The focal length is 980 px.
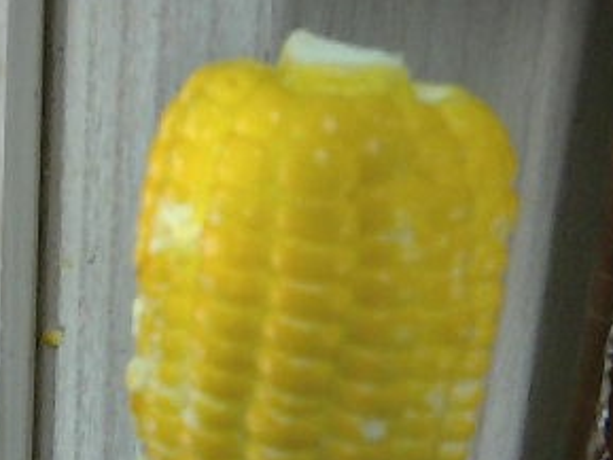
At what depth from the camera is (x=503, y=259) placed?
0.124 m

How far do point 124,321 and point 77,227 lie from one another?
28 mm

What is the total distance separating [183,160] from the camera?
0.116 meters

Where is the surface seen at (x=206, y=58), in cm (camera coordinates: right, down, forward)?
(-2.5, -4.4, 24.8)

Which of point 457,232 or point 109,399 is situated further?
point 109,399

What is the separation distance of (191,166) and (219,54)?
13.8cm

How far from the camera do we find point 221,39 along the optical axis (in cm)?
24.7

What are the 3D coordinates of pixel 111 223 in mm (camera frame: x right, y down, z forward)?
(-51, -2, 255)

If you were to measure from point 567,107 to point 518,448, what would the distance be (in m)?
0.093

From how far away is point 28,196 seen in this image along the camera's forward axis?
0.239 m

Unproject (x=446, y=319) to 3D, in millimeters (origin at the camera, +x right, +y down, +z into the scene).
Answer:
(16, 10, 119)

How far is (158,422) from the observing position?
122 mm

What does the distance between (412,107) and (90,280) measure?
15.8cm

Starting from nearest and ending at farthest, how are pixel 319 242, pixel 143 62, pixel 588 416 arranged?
pixel 319 242, pixel 588 416, pixel 143 62

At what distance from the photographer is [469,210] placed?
11.8 centimetres

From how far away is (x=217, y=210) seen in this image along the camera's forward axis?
112 mm

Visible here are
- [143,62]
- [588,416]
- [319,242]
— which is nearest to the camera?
[319,242]

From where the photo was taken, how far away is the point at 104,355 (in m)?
0.263

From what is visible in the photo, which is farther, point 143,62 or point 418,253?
point 143,62

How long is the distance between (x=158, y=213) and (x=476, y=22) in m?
0.154

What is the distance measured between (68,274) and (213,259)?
0.504 ft

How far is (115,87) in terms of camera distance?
24.8 cm
